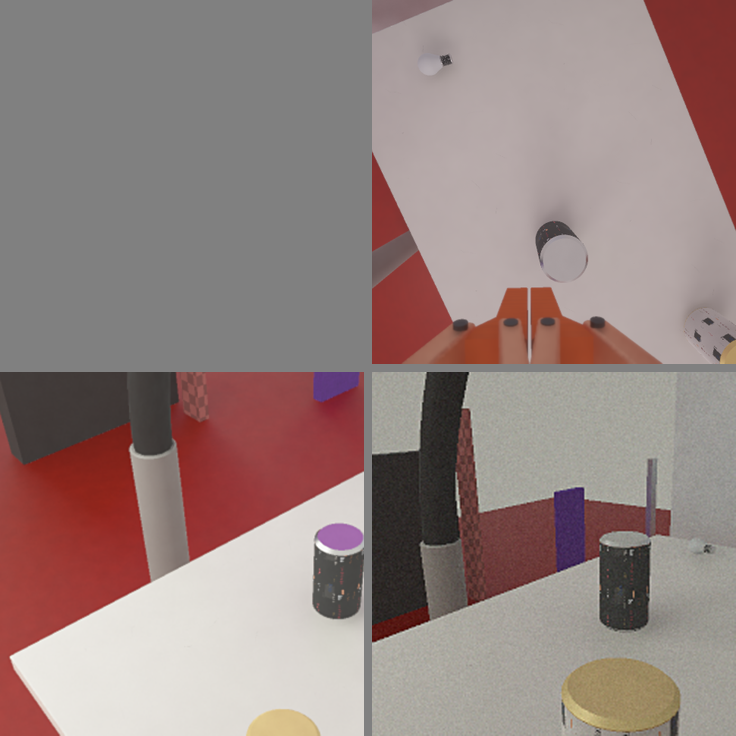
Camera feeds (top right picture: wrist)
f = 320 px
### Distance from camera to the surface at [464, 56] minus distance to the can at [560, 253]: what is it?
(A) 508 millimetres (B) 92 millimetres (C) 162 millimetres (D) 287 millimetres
(B)

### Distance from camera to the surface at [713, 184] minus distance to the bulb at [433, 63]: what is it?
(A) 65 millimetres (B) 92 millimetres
(B)

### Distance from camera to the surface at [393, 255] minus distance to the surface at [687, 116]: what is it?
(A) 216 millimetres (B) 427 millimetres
(B)

